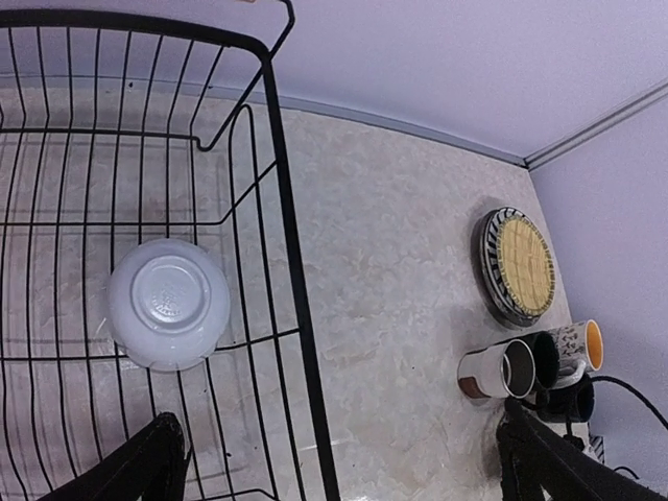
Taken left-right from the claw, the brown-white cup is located 19.2 cm right.
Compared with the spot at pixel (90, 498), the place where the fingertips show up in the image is higher.
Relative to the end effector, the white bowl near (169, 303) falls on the left.
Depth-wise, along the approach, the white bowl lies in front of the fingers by 14.4 cm.
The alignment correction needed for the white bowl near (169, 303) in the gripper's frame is 12.0 cm left and 5.5 cm down.
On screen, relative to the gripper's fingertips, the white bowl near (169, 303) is higher.
